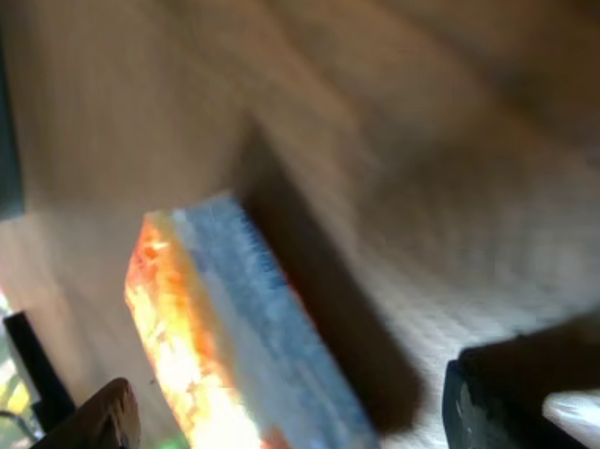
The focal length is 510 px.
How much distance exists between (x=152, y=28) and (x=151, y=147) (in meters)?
0.04

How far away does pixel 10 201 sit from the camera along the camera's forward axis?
330 millimetres

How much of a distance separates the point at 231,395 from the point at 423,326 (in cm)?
4.2

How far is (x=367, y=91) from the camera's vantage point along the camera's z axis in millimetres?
93

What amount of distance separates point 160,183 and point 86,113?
0.198 ft

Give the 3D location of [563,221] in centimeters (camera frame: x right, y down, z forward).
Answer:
(3.7, 0.0, 7.3)

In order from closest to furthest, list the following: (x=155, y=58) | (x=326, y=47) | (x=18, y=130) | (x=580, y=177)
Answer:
(x=580, y=177) → (x=326, y=47) → (x=155, y=58) → (x=18, y=130)

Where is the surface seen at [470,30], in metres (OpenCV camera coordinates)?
(0.025, -0.028, 0.075)

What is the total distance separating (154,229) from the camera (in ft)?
0.38

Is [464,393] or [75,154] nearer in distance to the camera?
[464,393]

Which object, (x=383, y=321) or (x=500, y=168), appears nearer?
(x=500, y=168)

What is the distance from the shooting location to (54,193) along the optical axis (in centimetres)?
27.4

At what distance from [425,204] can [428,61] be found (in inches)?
0.95

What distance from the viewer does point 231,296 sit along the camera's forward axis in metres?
0.11

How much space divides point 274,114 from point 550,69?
60mm

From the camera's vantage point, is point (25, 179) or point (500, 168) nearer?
point (500, 168)

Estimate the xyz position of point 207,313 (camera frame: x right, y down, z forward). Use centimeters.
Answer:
(-2.0, 2.0, 11.0)

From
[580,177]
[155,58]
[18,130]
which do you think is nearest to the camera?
[580,177]

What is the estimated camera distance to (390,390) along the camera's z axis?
0.11 metres

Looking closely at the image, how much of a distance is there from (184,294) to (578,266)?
0.08 meters

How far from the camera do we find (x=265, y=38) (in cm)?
10.9

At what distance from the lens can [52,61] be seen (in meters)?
0.22

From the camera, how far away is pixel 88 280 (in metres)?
0.27
